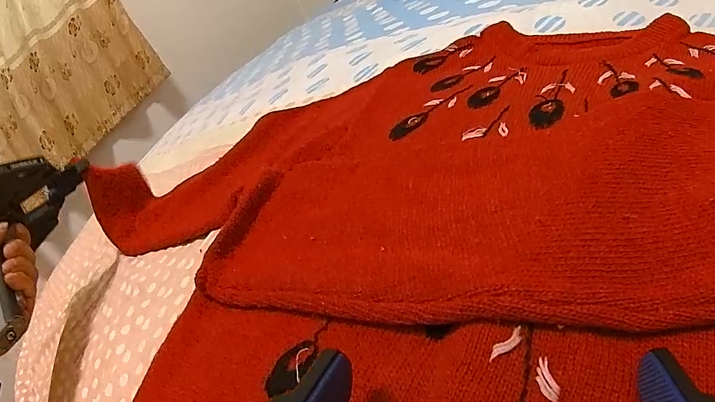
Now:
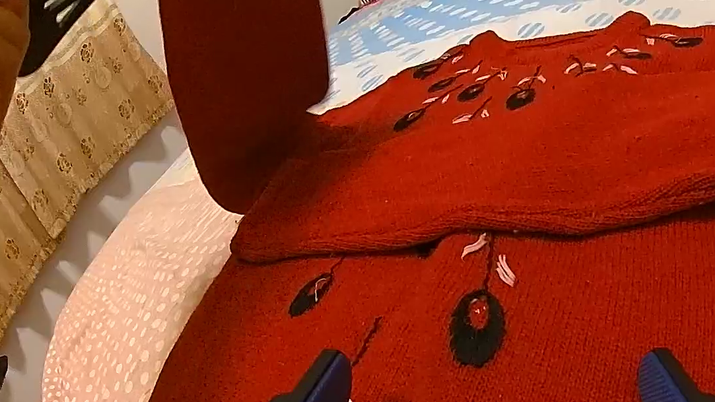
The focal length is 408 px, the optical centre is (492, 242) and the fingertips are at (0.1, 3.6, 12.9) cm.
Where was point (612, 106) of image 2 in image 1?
[670, 144]
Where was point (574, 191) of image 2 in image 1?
[635, 273]
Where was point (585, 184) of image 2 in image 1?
[649, 263]
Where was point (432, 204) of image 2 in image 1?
[446, 270]
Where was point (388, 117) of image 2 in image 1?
[383, 120]
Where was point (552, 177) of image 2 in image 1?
[607, 248]
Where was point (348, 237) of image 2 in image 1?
[336, 298]
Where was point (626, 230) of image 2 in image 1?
[699, 329]
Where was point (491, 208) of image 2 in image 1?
[529, 294]
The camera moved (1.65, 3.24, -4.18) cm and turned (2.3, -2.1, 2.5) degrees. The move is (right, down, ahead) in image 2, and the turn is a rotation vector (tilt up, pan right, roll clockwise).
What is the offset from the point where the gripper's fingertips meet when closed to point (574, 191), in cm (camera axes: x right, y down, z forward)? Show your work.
Same point in image 1: (635, 273)
Lens distortion: small
Corrected for the turn = (635, 273) rotated by (-2.3, 2.1, -2.5) degrees = (654, 283)
Parallax in y = 283 − 191 = 92 px
Pixels from centre = 283 − 242 = 41 px
Depth = (focal length × move down − pixels from centre × move ahead) ÷ parallax = (408 × 3.24 − 41 × (-4.18)) ÷ 92 = (1321.92 − (-171.38)) ÷ 92 = 1493.3 ÷ 92 = 16.2 cm
Right of the camera = (x − centre x) × depth ÷ focal length = (574 − 492) × 16.2 ÷ 408 = 3.3 cm
Down from the camera = (y − centre y) × depth ÷ focal length = (191 − 242) × 16.2 ÷ 408 = -2.0 cm
From the fingertips = (right, down, depth) − fingertips = (3.3, -2.0, 16.2) − (0.1, 3.6, 12.9) = (3.2, -5.6, 3.3) cm
Between the fingers? no
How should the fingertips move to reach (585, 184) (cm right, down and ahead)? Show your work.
Same point in image 1: (649, 263)
Lens distortion: small
Corrected for the turn = (649, 263) rotated by (-2.3, 2.1, -2.5) degrees = (668, 273)
Parallax in y = 273 − 184 = 89 px
Pixels from centre = 273 − 242 = 31 px
Depth = (focal length × move down − pixels from centre × move ahead) ÷ parallax = (408 × 3.24 − 31 × (-4.18)) ÷ 89 = (1321.92 − (-129.58)) ÷ 89 = 1451.5 ÷ 89 = 16.3 cm
Right of the camera = (x − centre x) × depth ÷ focal length = (585 − 492) × 16.3 ÷ 408 = 3.7 cm
Down from the camera = (y − centre y) × depth ÷ focal length = (184 − 242) × 16.3 ÷ 408 = -2.3 cm
From the fingertips = (right, down, depth) − fingertips = (3.7, -2.3, 16.3) − (0.1, 3.6, 12.9) = (3.6, -5.9, 3.4) cm
Between the fingers? no
